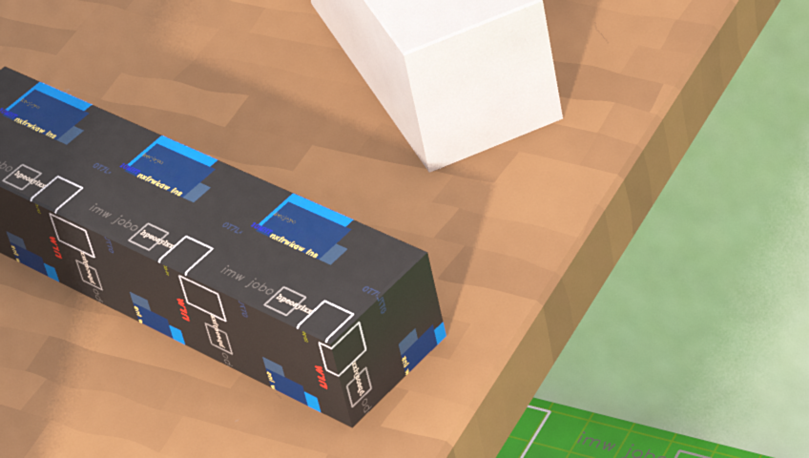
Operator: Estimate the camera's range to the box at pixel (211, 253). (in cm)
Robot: 85.9 centimetres
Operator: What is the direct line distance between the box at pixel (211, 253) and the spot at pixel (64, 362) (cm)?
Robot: 6.8 centimetres
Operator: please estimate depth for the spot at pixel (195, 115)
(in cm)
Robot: 97.4 centimetres
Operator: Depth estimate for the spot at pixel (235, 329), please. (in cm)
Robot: 85.5 centimetres
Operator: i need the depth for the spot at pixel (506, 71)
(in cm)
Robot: 91.5 centimetres
